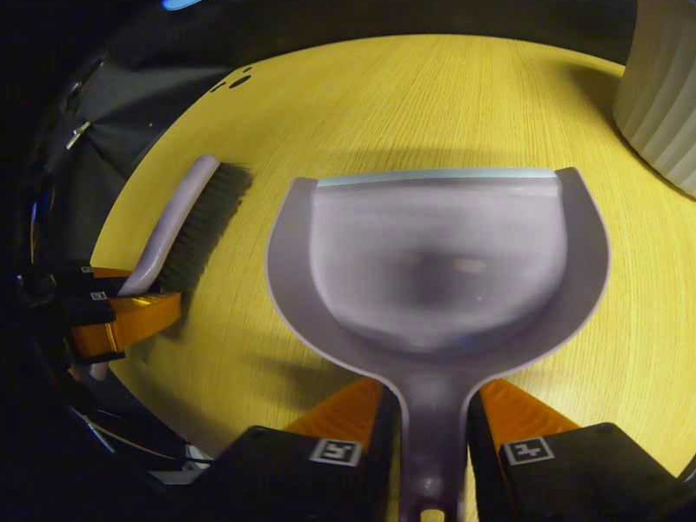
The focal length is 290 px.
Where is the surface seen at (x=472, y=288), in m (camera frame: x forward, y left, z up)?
(0.137, -0.066, -0.017)

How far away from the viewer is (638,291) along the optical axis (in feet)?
0.36

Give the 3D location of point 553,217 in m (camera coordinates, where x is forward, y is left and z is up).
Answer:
(0.127, -0.118, 0.029)

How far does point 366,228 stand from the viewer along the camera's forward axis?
164 millimetres

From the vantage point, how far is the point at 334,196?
171 millimetres

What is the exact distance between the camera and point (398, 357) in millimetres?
135

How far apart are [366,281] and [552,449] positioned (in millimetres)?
131

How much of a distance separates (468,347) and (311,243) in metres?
0.11

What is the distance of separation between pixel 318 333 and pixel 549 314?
11.8 centimetres

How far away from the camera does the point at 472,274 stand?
0.14 m

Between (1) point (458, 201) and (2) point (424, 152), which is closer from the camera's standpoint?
(1) point (458, 201)

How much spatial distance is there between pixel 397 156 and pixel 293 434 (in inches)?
9.06

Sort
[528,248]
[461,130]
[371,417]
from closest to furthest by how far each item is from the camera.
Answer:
[371,417]
[528,248]
[461,130]

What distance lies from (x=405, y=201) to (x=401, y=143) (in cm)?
10.6

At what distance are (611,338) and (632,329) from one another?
0.02 meters

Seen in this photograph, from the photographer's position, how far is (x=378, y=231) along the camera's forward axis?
0.16 m

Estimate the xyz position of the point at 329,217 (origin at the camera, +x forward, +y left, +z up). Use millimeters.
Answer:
(172, 12, 31)

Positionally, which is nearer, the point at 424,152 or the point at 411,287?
the point at 411,287

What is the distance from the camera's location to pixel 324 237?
0.17m

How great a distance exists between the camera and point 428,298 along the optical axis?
0.14 meters

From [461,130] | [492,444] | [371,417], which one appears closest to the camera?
[492,444]

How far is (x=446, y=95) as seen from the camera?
0.23 m

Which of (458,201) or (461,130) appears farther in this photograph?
(461,130)
